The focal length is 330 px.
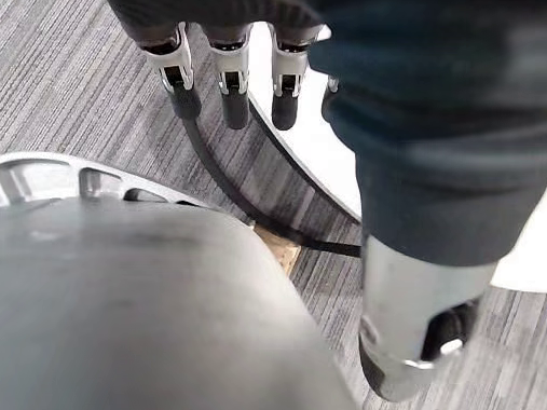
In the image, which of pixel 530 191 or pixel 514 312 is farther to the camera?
pixel 514 312

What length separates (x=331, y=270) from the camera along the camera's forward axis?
25.80 inches

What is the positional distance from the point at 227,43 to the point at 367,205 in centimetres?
9.7

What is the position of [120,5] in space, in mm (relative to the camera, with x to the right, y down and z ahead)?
(-41, -54, 87)

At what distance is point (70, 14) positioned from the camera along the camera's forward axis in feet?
1.63

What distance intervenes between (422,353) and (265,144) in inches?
21.85

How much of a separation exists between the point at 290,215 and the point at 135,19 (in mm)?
552

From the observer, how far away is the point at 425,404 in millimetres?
732

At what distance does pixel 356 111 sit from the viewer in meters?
0.07

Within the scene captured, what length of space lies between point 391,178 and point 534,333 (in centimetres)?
108.1

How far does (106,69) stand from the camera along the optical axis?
51.2 cm

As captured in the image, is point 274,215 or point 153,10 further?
point 274,215

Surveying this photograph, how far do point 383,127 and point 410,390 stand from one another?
0.08 metres

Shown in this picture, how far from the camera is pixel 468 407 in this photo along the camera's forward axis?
2.548 ft

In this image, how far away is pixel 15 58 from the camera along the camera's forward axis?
1.561 feet

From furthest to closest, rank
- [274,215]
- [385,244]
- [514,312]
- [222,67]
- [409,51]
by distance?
[514,312], [274,215], [222,67], [385,244], [409,51]

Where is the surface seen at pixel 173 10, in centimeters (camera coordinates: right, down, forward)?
(-2.6, -5.1, 8.5)

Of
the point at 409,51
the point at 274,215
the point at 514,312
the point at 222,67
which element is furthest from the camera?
the point at 514,312

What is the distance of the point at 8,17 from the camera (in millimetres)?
473

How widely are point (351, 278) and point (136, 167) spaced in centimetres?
46.0

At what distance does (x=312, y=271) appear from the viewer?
2.099ft

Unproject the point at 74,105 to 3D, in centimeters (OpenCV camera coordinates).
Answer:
(-30.6, -15.4, 49.9)

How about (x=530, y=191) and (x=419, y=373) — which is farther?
(x=419, y=373)
